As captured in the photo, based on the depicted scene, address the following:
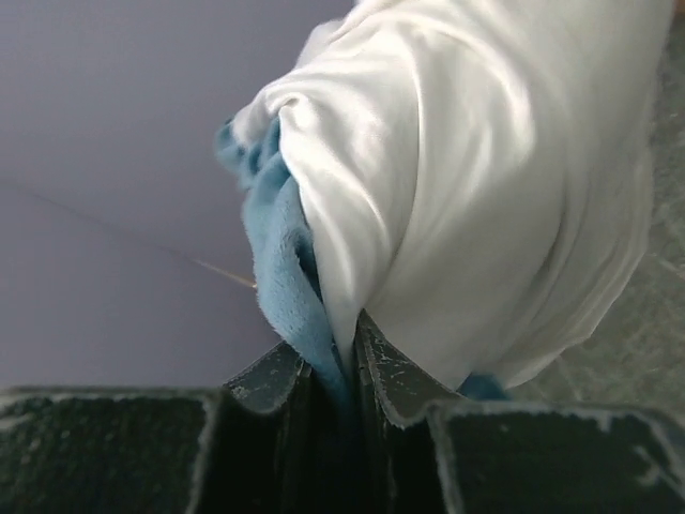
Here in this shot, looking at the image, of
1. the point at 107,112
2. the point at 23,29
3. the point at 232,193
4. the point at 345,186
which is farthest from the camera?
the point at 232,193

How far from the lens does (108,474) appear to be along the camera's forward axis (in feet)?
0.10

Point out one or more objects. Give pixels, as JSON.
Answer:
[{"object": "teal ruffle", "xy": [279, 273]}]

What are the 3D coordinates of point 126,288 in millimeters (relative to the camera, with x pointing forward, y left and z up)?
(618, 318, -42)

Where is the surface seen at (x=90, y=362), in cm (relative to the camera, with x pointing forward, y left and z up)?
(47.7, 28.8, -11.8)

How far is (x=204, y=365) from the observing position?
24.40 inches

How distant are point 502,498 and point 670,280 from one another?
596 millimetres

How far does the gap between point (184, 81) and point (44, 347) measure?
0.40 meters

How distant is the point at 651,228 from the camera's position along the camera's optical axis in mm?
522

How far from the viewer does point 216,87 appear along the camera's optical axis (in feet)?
2.08

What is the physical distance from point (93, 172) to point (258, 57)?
30.8 cm

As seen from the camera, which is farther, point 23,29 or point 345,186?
point 23,29

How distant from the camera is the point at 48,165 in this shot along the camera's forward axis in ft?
1.98

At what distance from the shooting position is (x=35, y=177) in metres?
0.61

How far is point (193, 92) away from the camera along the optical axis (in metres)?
0.62

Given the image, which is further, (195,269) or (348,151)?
(195,269)

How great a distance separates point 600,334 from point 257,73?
0.60 meters

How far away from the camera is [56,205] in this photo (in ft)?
2.08
